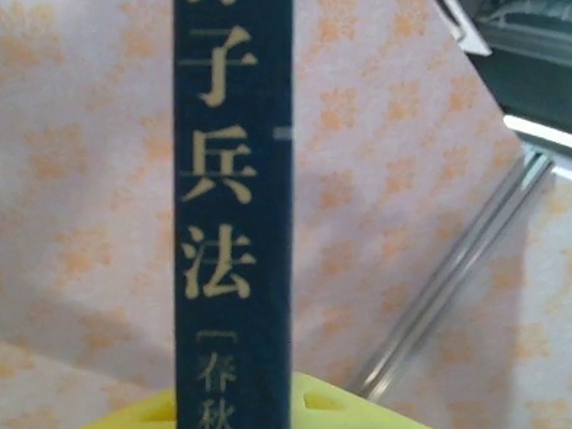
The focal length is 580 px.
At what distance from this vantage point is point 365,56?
581mm

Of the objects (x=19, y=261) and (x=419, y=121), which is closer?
(x=19, y=261)

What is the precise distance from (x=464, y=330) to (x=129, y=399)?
17.75 inches

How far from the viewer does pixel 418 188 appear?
0.720m

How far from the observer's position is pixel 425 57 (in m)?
0.628

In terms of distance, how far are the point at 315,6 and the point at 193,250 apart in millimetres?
507

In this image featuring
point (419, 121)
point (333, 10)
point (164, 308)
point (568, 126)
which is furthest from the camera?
point (568, 126)

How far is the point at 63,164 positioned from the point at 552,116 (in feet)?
10.868

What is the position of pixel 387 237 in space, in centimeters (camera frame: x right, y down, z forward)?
(12.5, 2.8, 72.7)

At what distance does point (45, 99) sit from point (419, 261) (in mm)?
534

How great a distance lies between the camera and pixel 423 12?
0.598 metres

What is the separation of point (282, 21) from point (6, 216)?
44.9cm

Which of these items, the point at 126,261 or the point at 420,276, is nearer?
the point at 126,261

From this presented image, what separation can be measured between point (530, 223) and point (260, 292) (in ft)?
2.664

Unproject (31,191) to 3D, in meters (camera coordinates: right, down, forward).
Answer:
(-0.204, -0.018, 0.446)

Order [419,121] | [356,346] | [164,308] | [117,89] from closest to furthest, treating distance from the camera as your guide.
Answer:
[117,89], [164,308], [419,121], [356,346]

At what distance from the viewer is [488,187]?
0.801 metres

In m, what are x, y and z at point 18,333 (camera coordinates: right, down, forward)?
(-0.237, 0.105, 0.494)

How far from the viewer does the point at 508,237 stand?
80.9 cm

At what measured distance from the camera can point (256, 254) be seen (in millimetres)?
57

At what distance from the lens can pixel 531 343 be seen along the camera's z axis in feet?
2.423

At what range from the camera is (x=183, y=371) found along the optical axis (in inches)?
2.26
